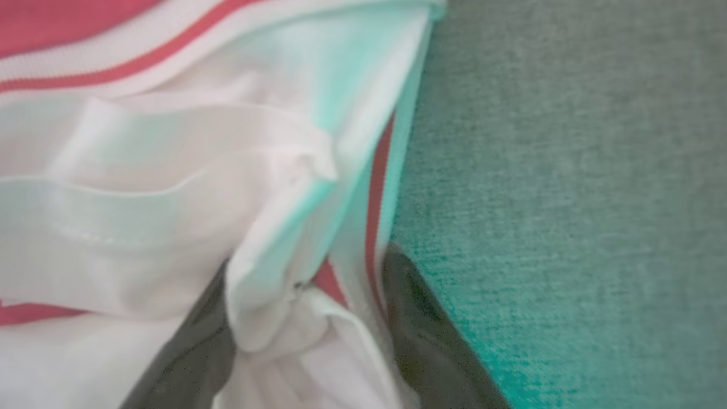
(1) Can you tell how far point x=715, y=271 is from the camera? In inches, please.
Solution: 3.7in
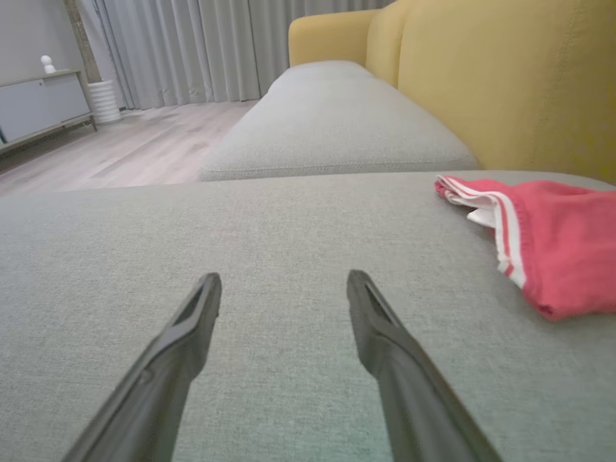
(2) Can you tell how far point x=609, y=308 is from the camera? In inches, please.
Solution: 7.7in
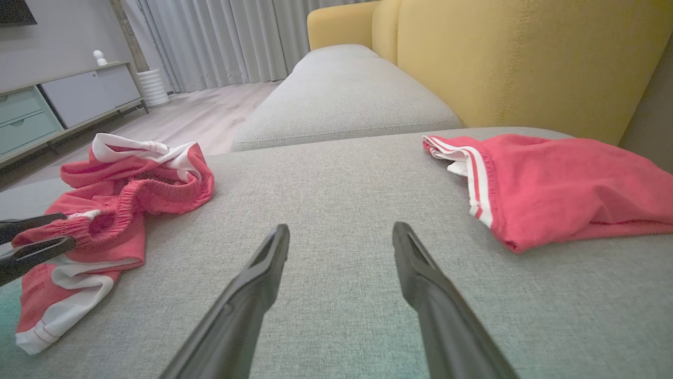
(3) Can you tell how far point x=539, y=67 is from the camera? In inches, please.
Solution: 18.1in
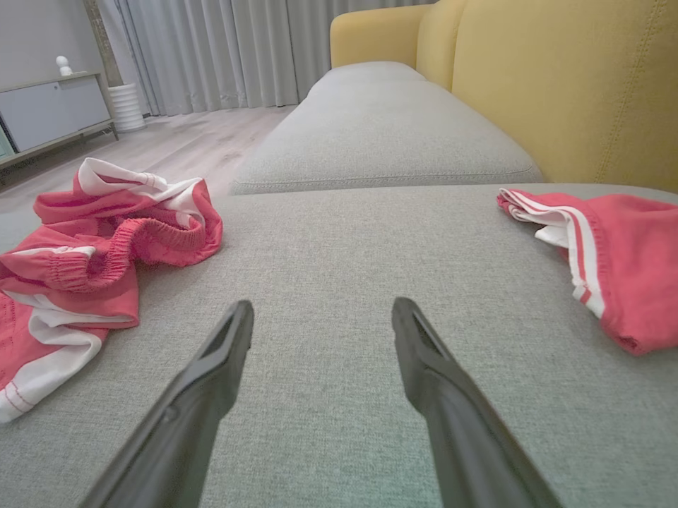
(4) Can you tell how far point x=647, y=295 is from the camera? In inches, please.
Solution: 7.6in
